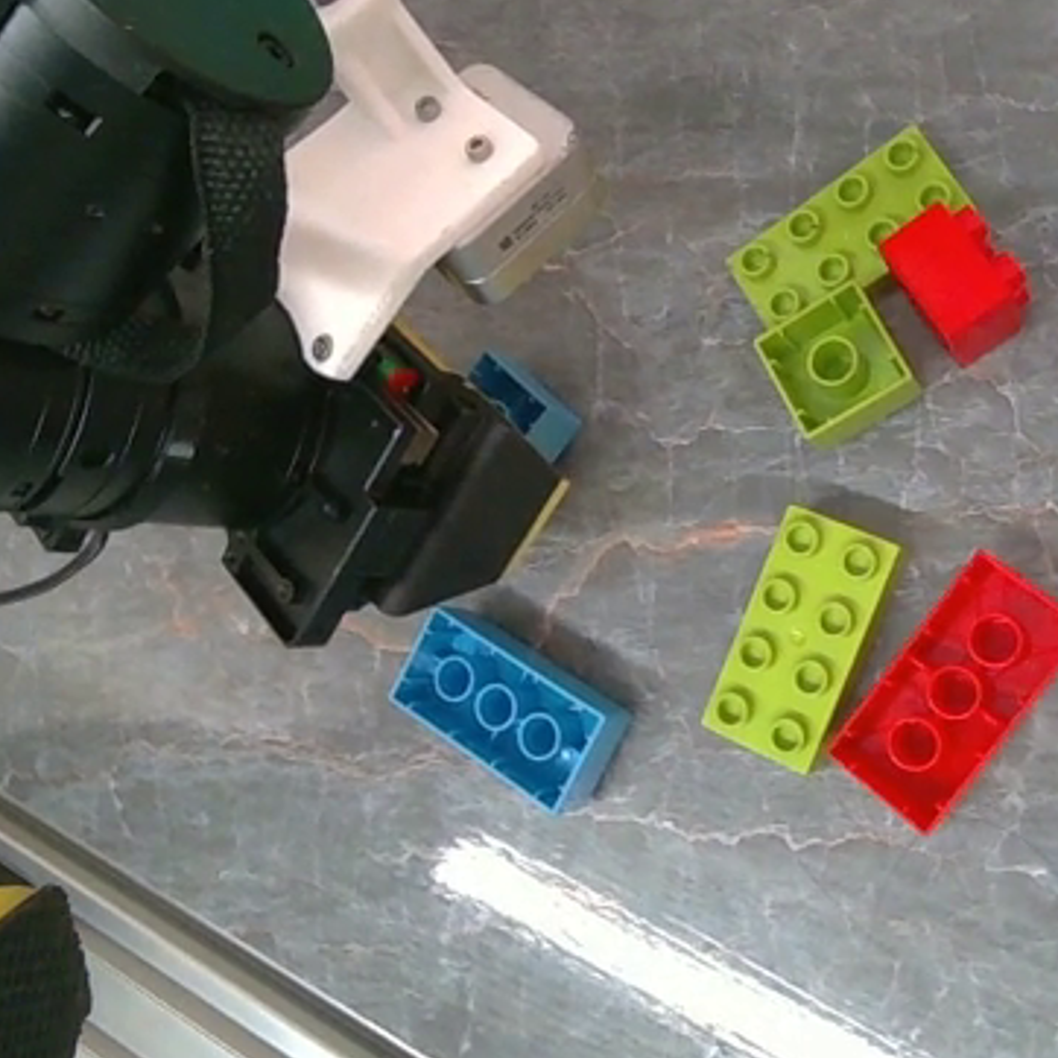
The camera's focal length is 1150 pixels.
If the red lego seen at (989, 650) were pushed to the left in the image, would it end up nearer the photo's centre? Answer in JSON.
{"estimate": "yes"}
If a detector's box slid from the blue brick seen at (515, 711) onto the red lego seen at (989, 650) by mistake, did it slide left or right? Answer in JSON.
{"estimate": "right"}
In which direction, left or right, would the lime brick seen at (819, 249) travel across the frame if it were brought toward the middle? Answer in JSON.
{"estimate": "left"}
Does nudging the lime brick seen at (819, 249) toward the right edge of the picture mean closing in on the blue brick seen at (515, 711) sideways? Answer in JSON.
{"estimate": "no"}
